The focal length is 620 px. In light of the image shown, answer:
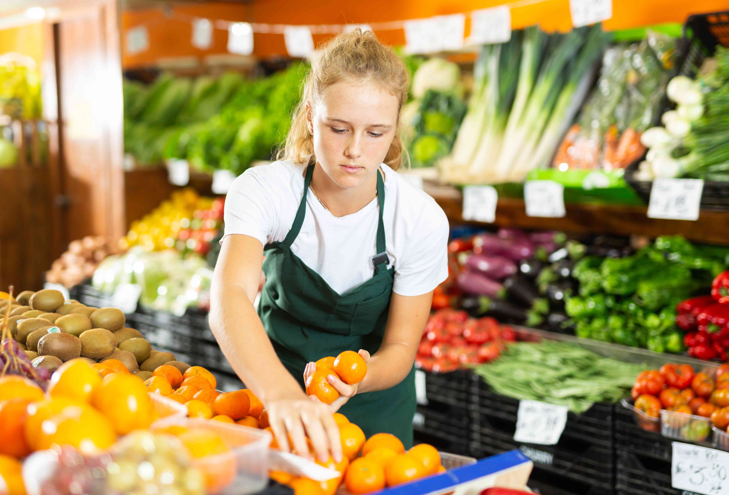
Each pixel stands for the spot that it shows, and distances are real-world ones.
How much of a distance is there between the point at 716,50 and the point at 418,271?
1.84 meters

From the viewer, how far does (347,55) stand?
1534 mm

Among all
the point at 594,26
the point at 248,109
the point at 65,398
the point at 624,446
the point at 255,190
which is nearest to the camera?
the point at 65,398

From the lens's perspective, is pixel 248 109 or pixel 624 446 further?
pixel 248 109

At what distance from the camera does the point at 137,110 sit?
5070 mm

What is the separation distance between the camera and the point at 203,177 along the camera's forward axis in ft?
14.5

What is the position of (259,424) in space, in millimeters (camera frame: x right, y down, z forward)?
(-227, 383, 1342)

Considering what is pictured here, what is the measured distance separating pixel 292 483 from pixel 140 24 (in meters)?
5.62

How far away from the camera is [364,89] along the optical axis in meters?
1.48

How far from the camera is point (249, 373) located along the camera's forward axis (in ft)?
4.09

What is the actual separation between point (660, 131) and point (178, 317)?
273 cm

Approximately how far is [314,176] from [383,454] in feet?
3.01

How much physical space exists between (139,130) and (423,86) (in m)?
2.34

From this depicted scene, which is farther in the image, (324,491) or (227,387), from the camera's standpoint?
(227,387)

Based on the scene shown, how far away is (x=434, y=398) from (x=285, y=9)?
11.9 feet

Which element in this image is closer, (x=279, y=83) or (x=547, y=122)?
(x=547, y=122)

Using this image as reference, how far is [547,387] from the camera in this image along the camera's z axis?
2.46m

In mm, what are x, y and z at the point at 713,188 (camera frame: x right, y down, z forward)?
(1256, -213, 2236)

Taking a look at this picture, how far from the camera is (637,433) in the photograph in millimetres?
2121

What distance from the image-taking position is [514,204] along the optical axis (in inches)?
116

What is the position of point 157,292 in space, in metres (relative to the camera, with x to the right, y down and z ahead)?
(-1.29, 0.28, 3.89)

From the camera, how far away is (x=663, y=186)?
2330 millimetres

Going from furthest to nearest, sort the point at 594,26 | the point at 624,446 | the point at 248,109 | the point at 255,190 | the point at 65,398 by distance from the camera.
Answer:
1. the point at 248,109
2. the point at 594,26
3. the point at 624,446
4. the point at 255,190
5. the point at 65,398
